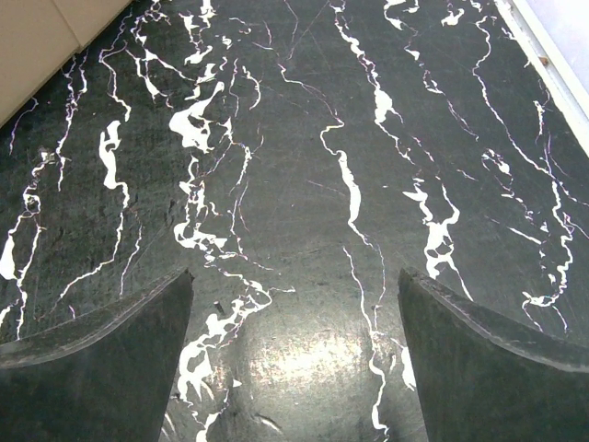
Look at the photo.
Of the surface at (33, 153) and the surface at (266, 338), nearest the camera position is the surface at (266, 338).
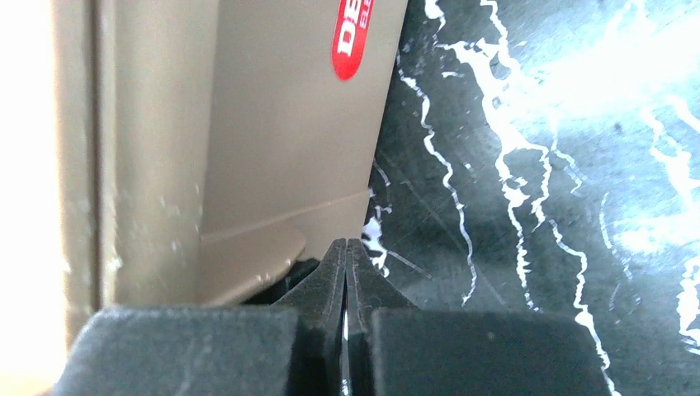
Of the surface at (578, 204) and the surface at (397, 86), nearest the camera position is the surface at (578, 204).
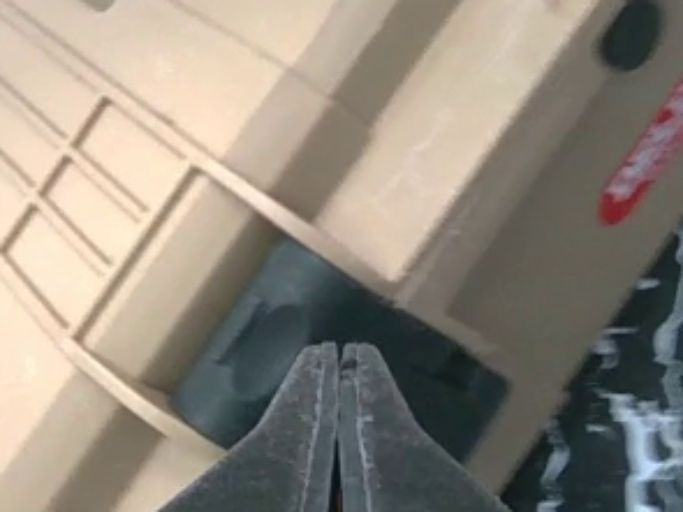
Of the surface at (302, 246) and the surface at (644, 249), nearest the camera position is the surface at (302, 246).
